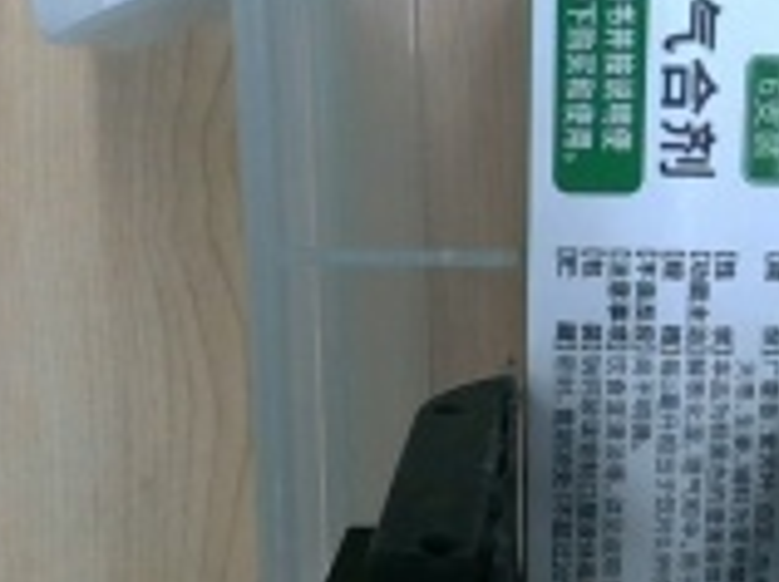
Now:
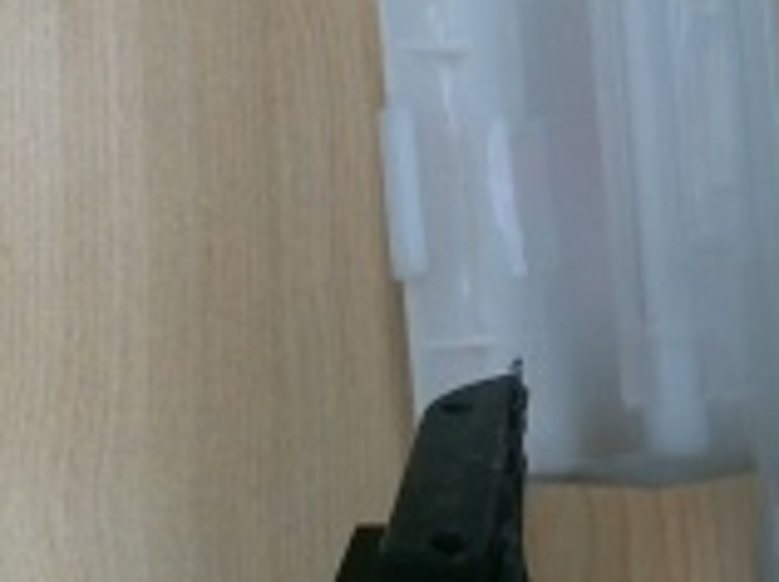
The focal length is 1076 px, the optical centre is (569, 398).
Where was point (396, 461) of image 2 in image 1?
[106, 94]
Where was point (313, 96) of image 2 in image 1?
out of view
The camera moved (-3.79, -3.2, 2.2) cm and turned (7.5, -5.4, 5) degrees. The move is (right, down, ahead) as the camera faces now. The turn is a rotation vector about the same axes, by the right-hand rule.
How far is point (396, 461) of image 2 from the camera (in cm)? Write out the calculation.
Same point in image 1: (106, 94)
Lens distortion: small
Corrected for the turn = (106, 94) rotated by (-7.5, 5.4, -5) degrees = (215, 284)
Disparity in x = 215 − 396 = -181 px
Pixels from centre = 215 − 569 = -354 px
Depth = (focal length × move right − pixels from centre × move ahead) / disparity = (1076 × (-3.79) − (-354) × 2.2) / (-181) = (-4078.04 − (-778.8)) / (-181) = -3299.24 / (-181) = 18.2 cm
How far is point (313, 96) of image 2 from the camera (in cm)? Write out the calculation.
Same point in image 1: out of view, so can't triangulate
Depth ≈ 17.7 cm
